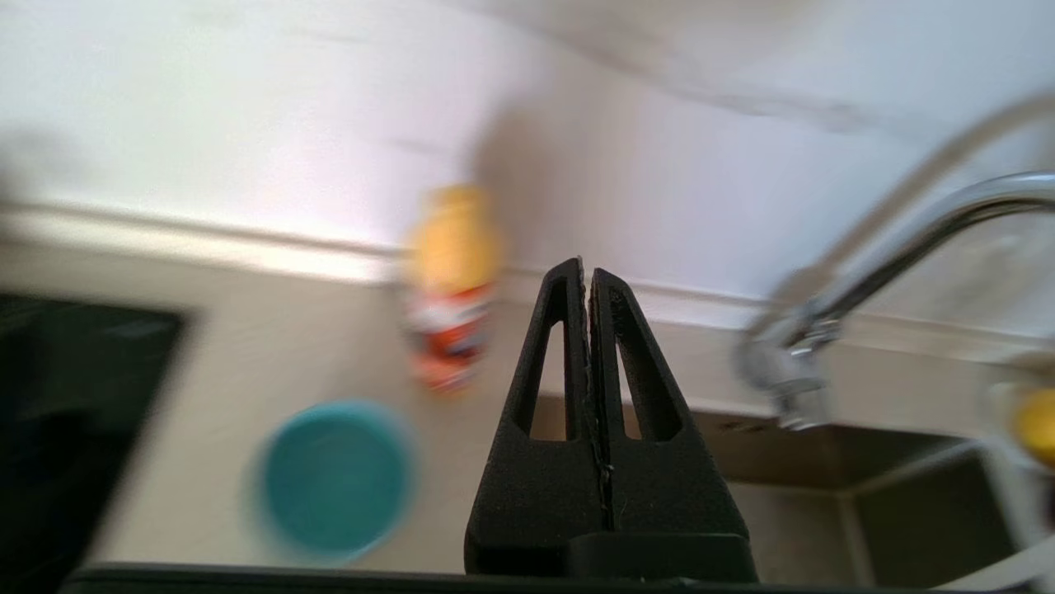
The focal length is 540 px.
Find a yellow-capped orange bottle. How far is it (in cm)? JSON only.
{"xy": [456, 258], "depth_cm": 30.9}
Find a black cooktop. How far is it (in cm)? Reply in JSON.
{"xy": [86, 351], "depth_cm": 44.2}
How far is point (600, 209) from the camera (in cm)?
43.8
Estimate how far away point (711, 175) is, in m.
0.403
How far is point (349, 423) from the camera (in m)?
0.423
